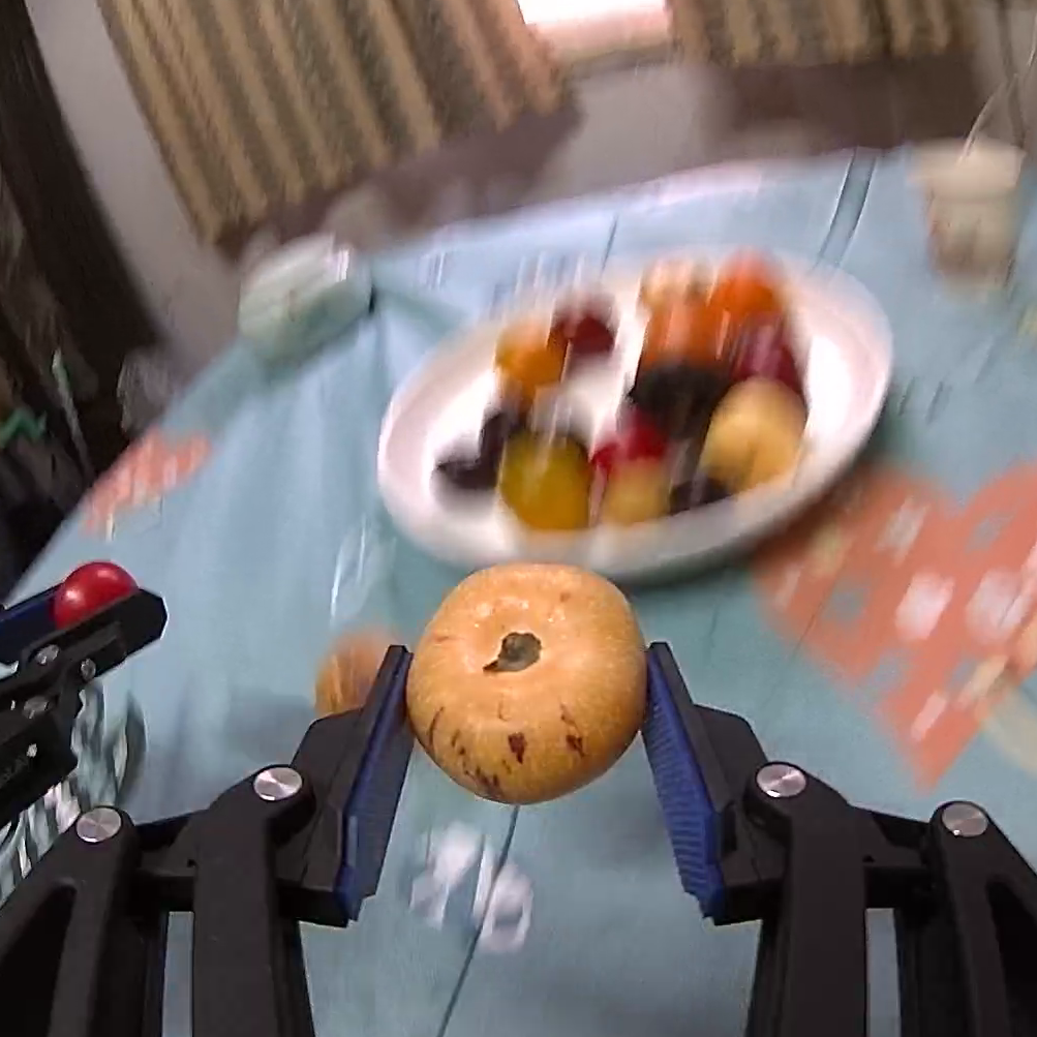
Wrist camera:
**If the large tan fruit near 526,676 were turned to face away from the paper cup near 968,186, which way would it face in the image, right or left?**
Left.

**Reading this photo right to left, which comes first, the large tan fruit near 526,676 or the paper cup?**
The paper cup.

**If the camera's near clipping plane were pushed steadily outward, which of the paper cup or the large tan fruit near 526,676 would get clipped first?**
The large tan fruit.

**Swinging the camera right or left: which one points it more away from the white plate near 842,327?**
Left.

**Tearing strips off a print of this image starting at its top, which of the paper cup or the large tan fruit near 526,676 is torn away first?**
The paper cup.

